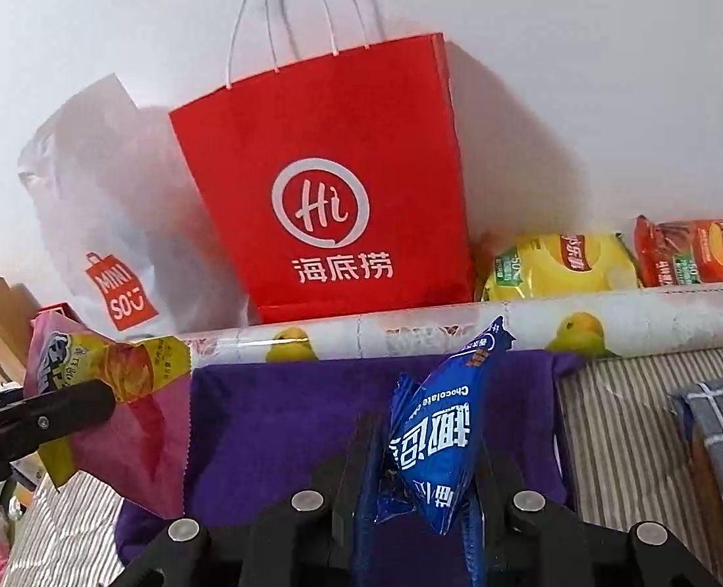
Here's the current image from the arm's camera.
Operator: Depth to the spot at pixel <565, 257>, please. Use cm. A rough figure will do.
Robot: Approx. 36 centimetres
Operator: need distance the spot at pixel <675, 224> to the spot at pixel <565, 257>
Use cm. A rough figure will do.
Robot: Approx. 14 centimetres
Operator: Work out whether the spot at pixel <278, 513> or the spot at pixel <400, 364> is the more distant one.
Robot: The spot at pixel <400, 364>
